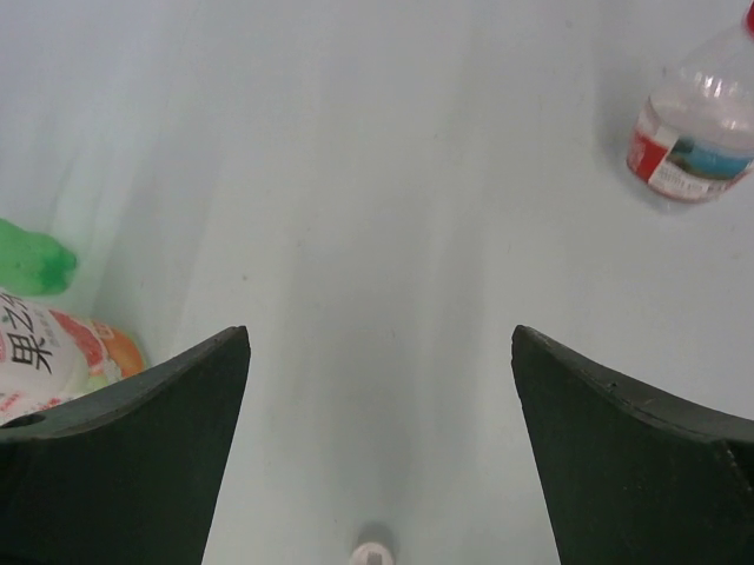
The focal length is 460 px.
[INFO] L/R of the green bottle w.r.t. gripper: Left
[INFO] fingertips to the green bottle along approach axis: 18.6 centimeters
